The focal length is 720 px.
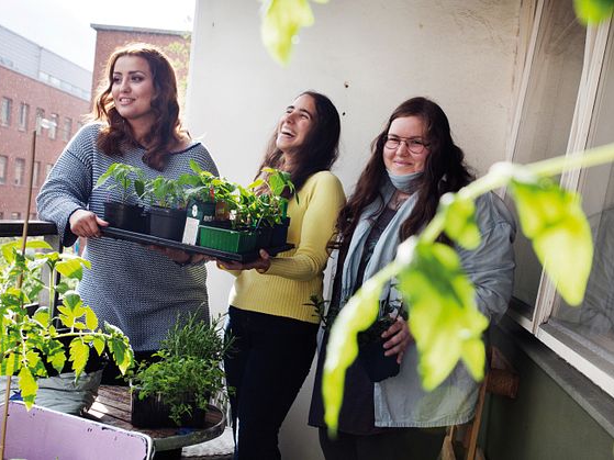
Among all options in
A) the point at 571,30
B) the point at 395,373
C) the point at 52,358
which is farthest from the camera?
the point at 571,30

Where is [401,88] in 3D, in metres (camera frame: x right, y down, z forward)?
(0.43, -0.64, 3.27)

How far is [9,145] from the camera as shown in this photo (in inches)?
746

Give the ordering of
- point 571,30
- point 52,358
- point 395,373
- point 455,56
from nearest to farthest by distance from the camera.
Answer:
1. point 52,358
2. point 395,373
3. point 571,30
4. point 455,56

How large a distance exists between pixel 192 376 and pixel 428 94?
1.89m

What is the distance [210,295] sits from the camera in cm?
344

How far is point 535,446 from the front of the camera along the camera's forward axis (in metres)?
2.24

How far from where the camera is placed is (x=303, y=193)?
2367mm

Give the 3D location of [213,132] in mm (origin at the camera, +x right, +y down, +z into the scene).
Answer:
(-447, -467, 3435)

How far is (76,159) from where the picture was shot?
2.33 m

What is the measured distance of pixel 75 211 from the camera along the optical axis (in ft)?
7.23

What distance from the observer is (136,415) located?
186 centimetres

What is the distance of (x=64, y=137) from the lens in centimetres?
2155

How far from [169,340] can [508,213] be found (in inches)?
41.6

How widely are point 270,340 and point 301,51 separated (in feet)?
5.18

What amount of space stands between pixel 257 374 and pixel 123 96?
1003mm

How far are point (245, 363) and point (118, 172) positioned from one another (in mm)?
761

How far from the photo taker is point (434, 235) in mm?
268

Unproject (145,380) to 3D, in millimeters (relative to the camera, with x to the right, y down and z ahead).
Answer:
(-412, 384, 1831)

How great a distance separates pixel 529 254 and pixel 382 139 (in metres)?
0.81

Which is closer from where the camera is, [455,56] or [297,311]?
[297,311]

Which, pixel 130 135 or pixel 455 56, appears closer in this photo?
pixel 130 135

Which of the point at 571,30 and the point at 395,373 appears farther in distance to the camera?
the point at 571,30
